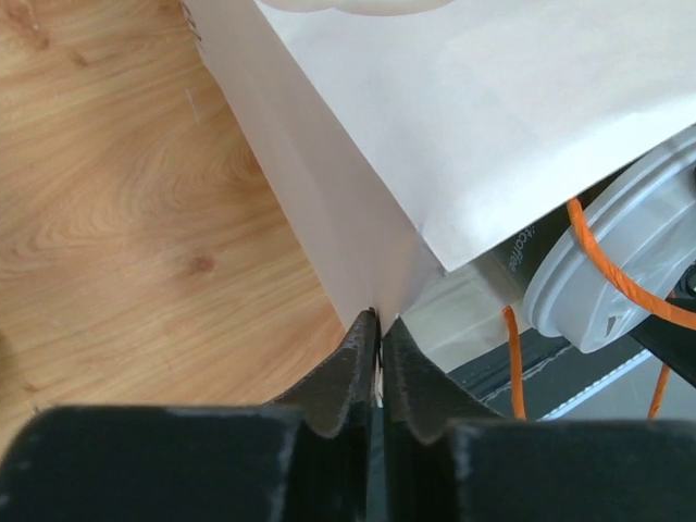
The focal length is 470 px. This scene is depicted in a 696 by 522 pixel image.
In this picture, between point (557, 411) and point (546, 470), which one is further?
point (557, 411)

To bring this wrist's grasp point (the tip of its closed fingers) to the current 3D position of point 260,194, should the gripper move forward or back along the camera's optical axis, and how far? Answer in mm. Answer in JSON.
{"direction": "forward", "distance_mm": 187}

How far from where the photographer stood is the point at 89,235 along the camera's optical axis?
311mm

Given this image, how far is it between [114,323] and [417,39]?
0.290 m

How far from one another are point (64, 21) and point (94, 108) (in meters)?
0.050

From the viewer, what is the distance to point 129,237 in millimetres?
318

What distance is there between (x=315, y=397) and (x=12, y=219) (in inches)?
11.70

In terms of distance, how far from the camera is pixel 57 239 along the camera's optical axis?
0.307m

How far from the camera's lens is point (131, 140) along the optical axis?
1.013ft

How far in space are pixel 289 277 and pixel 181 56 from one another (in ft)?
0.534

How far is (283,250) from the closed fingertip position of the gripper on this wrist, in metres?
0.207

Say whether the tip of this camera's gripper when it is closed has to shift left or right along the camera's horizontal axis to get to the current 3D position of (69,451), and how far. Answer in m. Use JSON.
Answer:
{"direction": "left", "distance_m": 0.029}

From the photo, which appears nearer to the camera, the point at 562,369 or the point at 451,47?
the point at 451,47

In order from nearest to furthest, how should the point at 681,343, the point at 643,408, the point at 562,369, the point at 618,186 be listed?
the point at 618,186, the point at 681,343, the point at 562,369, the point at 643,408

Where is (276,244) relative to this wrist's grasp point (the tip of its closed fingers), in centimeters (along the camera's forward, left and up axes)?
(19.6, 6.1, 3.1)

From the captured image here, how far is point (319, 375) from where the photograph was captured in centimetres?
9.3

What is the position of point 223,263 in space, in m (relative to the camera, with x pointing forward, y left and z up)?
(0.336, 0.086, -0.002)

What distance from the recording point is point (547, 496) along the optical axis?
0.097 feet

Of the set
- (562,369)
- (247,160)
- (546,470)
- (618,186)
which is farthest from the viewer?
(562,369)

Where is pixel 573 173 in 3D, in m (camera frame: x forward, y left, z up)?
(0.089, -0.044, 0.017)

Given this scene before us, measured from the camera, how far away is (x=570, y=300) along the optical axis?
0.470ft

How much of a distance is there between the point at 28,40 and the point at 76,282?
14.5cm

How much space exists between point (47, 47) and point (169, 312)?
17.5cm

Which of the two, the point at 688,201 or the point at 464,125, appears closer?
the point at 464,125

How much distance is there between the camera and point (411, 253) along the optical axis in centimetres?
9.9

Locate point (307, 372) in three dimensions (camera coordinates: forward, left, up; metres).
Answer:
(0.366, 0.031, -0.086)

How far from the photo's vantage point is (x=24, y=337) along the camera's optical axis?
310mm
